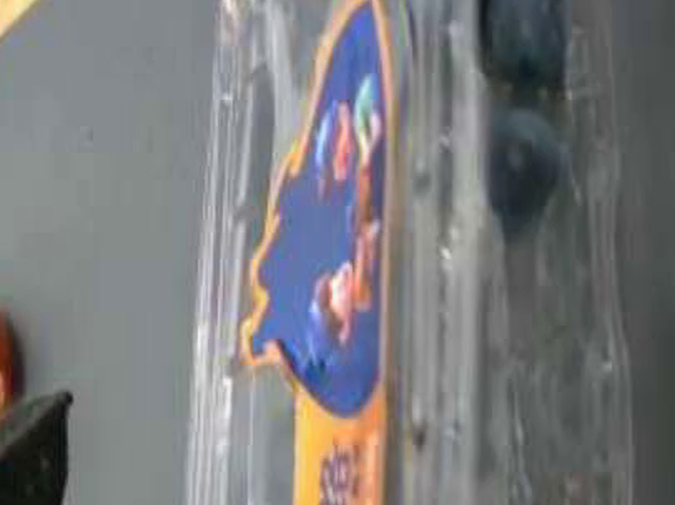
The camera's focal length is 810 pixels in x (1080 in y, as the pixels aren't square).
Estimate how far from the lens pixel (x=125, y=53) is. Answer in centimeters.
Roughly 34.2 centimeters.
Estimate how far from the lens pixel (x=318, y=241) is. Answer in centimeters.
Roughly 18.5 centimeters.
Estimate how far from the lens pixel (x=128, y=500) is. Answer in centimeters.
Roughly 25.6 centimeters.
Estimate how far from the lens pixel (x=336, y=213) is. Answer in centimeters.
Roughly 18.0 centimeters.
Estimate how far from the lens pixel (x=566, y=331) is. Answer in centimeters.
Roughly 18.0 centimeters.
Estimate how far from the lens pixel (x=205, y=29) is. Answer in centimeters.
Roughly 31.3 centimeters.
